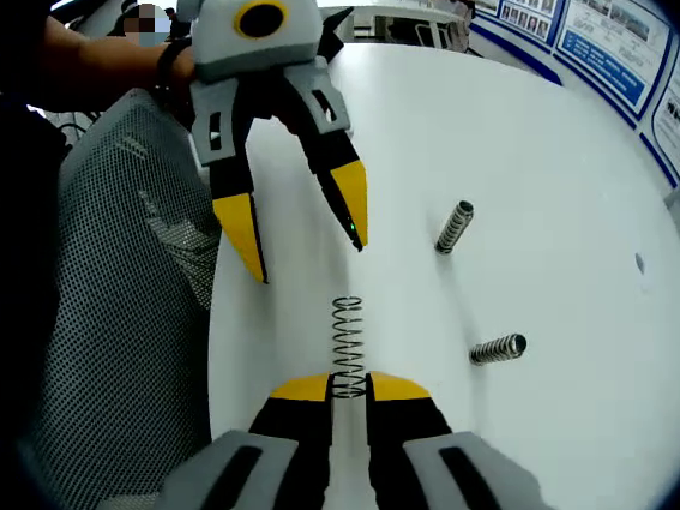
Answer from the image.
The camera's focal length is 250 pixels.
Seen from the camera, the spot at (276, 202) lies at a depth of 9 in.
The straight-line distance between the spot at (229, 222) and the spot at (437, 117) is 13 in.
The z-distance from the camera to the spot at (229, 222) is 5 in.
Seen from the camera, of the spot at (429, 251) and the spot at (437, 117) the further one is the spot at (437, 117).
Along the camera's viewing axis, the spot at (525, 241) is 8 in out.
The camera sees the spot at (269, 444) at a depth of 2 in.
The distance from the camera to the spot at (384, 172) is 10 in.
